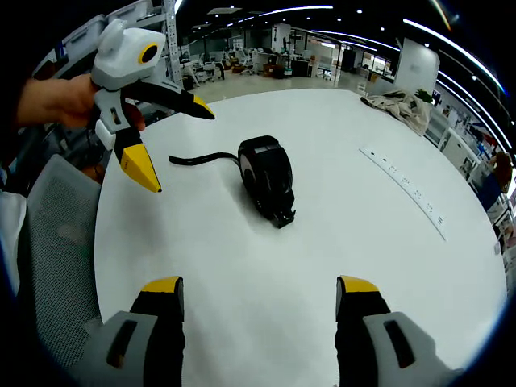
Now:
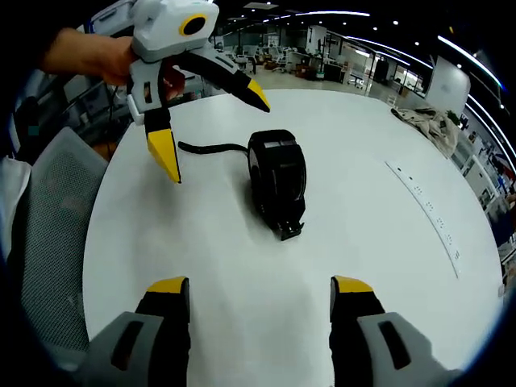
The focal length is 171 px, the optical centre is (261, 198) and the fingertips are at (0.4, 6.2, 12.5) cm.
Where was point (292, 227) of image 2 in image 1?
[286, 216]
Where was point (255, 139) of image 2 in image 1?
[245, 146]
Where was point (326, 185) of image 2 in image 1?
[308, 178]
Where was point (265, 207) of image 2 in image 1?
[261, 202]
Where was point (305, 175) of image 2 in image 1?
[290, 171]
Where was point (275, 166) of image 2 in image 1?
[266, 167]
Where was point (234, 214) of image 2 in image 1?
[233, 214]
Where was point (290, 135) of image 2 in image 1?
[274, 140]
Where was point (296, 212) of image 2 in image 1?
[287, 202]
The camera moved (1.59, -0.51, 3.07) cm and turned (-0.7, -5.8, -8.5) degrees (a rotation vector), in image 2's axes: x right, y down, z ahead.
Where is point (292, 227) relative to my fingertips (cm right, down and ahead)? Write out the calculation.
Same point in image 1: (286, 216)
Lens distortion: small
Corrected for the turn = (286, 216) rotated by (0.7, 5.8, 8.5) degrees = (301, 219)
Disparity in x = 301 - 292 = 9 px, too small to triangulate
Depth by eye: about 17.4 cm
Right of the camera: about 3.3 cm
Down from the camera: about 3.0 cm
From the fingertips = (right, down, depth) - fingertips = (3.3, 3.0, 17.4) - (0.4, 6.2, 12.5) = (2.9, -3.2, 4.9) cm
Would the fingertips close on that exact spot? no
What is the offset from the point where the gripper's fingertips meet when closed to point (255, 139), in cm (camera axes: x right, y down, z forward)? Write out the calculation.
Same point in image 1: (245, 146)
Lens distortion: small
Corrected for the turn = (245, 146) rotated by (0.7, 5.8, 8.5) degrees = (270, 143)
Disparity in x = 270 - 255 = 15 px
Pixels from centre = 270 - 261 = 9 px
Depth = (focal length * move right - pixels from centre * move ahead) / disparity = (171 * 1.59 - 9 * 3.07) / 15 = (271.89 - 27.63) / 15 = 244.26 / 15 = 16.3 cm
Right of the camera: about -0.6 cm
Down from the camera: about -6.0 cm
From the fingertips = (right, down, depth) - fingertips = (-0.6, -6.0, 16.3) - (0.4, 6.2, 12.5) = (-1.0, -12.2, 3.8) cm
Would the fingertips close on that exact spot? no
